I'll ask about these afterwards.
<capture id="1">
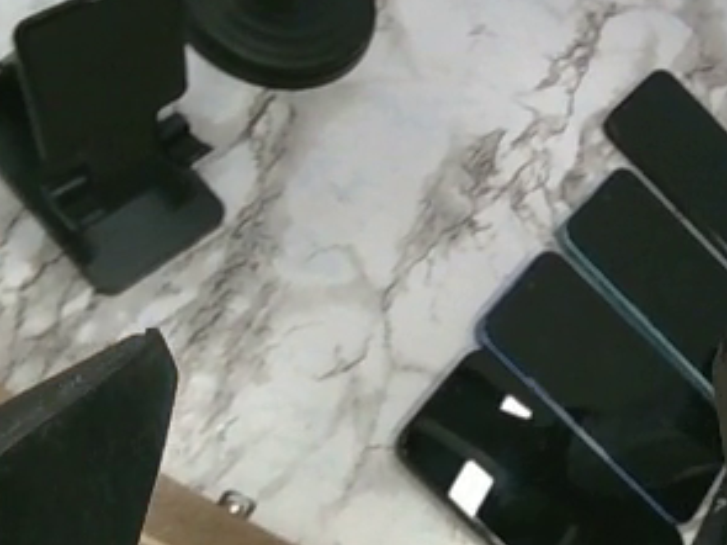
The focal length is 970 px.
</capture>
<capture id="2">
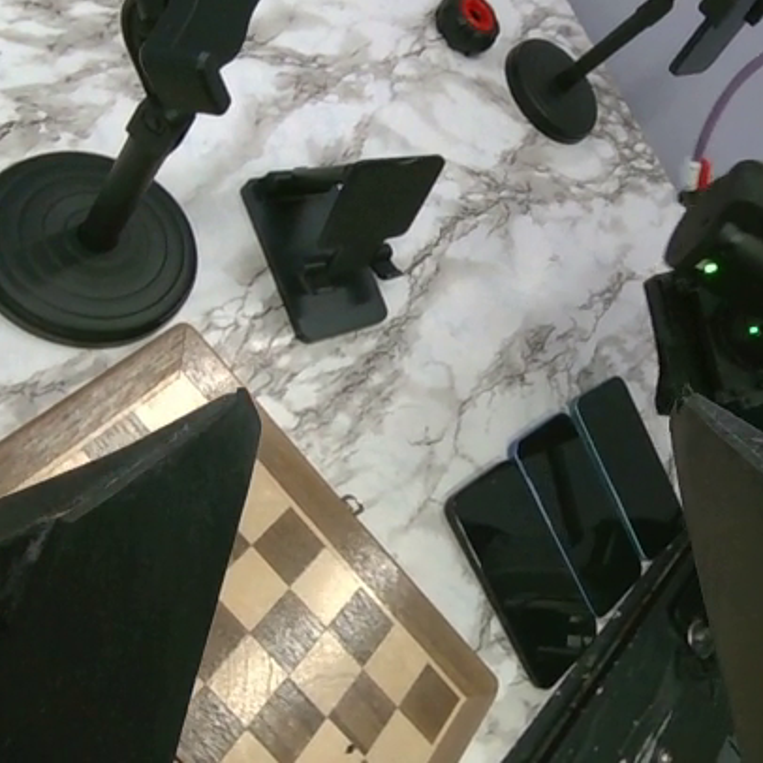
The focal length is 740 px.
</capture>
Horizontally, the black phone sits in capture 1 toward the right.
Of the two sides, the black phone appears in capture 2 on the right.
